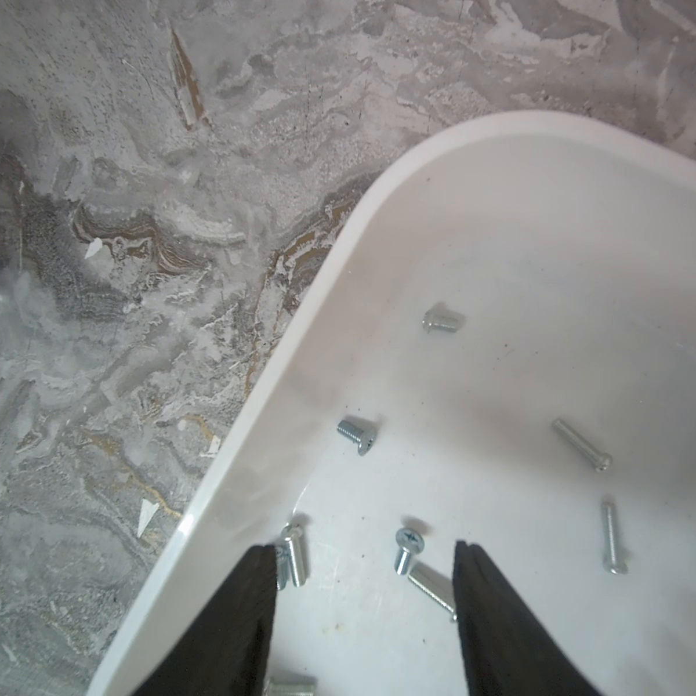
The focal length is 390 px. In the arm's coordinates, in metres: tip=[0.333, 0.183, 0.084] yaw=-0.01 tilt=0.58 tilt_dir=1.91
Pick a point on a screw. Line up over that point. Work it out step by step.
Screw: at (601, 460)
Spot straight below the gripper: (407, 484)
Offset right in the image ~ 0.076 m
Offset up in the image ~ 0.014 m
Image right, in the arm's axes = (cos(yaw), sin(yaw)) = (cos(-0.01), sin(-0.01)) = (1.000, -0.010)
Image up, in the arm's axes = (-sin(yaw), cos(yaw)) = (0.010, 1.000)
Move = offset right * image right + offset up * image up = 0.076 * (1.000, -0.010) + 0.014 * (0.010, 1.000) = (0.076, 0.013) m
Goal = tip + move = (0.333, 0.183) + (0.076, 0.013) = (0.409, 0.196) m
Length of the move = sqrt(0.076**2 + 0.013**2) = 0.077 m
Lined up to begin with (within 0.02 m)? 0.077 >= 0.02, so no
